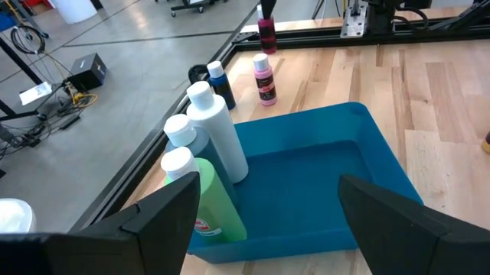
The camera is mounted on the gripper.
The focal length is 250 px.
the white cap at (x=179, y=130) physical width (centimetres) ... 2.4
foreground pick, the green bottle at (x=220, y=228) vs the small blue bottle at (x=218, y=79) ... green bottle
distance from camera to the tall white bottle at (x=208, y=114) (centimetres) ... 29.0
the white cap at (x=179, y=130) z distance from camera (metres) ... 0.240
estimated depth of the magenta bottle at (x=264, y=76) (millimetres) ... 459
